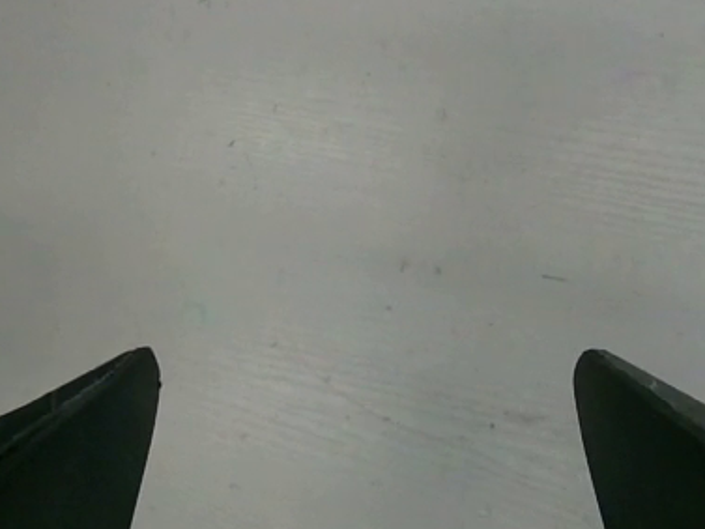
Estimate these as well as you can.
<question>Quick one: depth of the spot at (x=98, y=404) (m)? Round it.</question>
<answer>0.12 m</answer>
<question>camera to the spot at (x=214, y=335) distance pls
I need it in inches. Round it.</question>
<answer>14 in</answer>
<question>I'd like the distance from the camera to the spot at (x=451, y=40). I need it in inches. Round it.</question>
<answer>12 in</answer>
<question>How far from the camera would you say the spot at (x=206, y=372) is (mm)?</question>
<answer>352 mm</answer>
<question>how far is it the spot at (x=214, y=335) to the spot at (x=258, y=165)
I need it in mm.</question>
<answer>83 mm</answer>
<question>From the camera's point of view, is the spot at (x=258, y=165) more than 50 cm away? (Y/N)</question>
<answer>N</answer>
